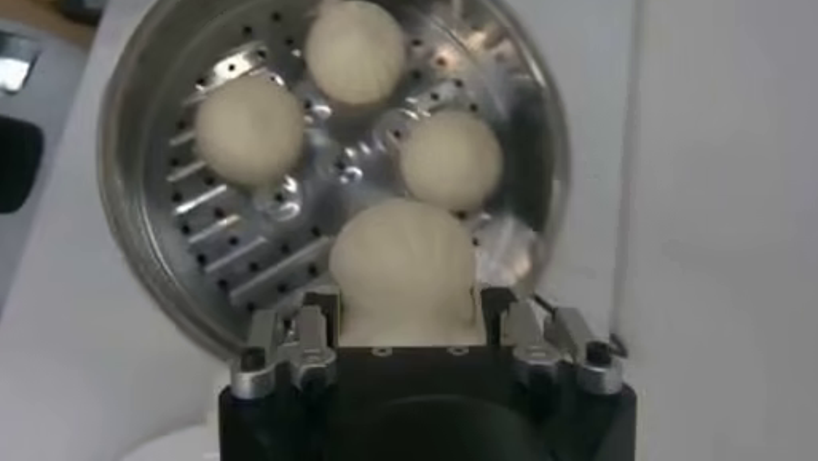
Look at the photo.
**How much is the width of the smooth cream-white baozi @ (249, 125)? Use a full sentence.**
The breadth of the smooth cream-white baozi @ (249, 125) is about 7.3 cm.

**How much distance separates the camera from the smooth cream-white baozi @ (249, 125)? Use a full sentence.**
The range from the camera to the smooth cream-white baozi @ (249, 125) is 34.4 cm.

